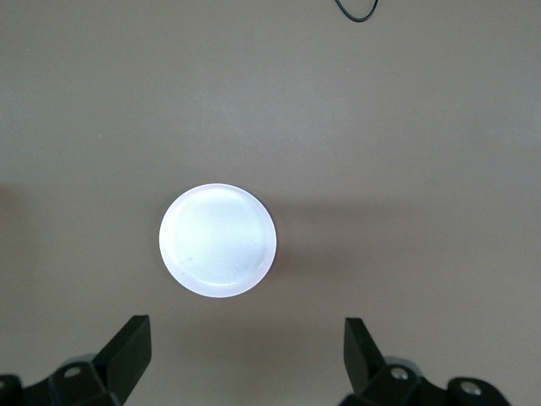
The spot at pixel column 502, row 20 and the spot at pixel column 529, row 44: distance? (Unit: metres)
0.055 m
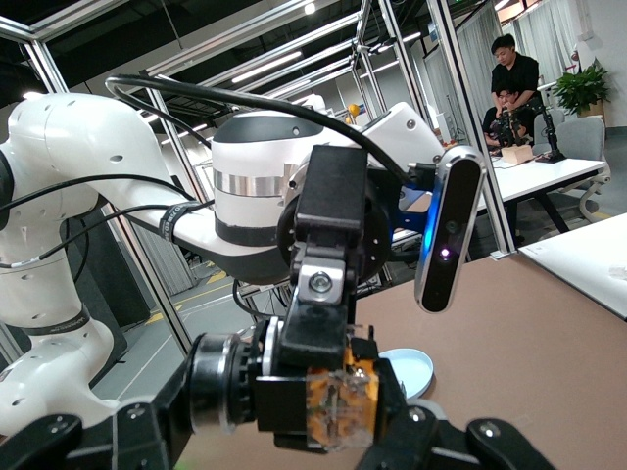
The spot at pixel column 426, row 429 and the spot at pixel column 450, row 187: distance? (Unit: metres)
0.122 m
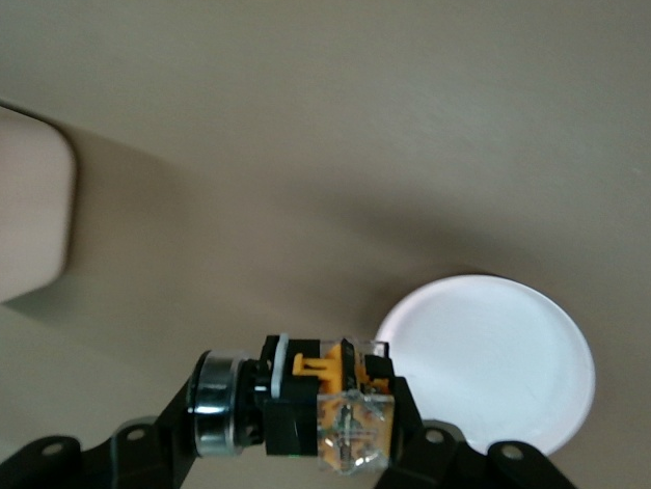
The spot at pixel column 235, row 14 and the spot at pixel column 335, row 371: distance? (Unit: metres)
0.364 m
